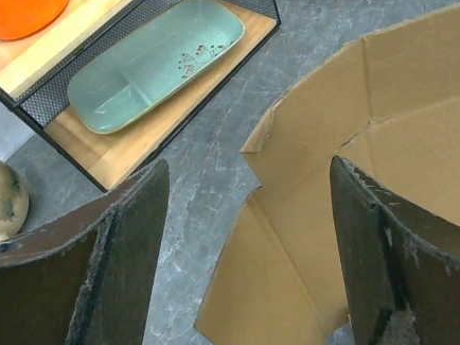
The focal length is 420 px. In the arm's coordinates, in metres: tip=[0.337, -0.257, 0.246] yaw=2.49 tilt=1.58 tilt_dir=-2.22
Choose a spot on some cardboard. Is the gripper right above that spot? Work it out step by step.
Cardboard: at (444, 126)
Spot straight below the gripper: (301, 265)
Error right in the picture ~ 0.079 m
Error up in the picture ~ 0.036 m
Picture right, in the arm's axes = (cos(yaw), sin(yaw)) = (cos(2.49), sin(2.49)) = (-0.795, 0.606)
Picture up, in the arm's axes = (-sin(yaw), cos(yaw)) = (-0.606, -0.795)
Move = error right * picture right + error up * picture up = 0.079 * (-0.795, 0.606) + 0.036 * (-0.606, -0.795) = (-0.085, 0.019) m
Target = tip + move = (0.337, -0.257) + (-0.085, 0.019) = (0.252, -0.238) m
Length of the move = sqrt((-0.085)**2 + 0.019**2) = 0.087 m
Lined up (within 0.02 m)? 0.087 >= 0.02, so no
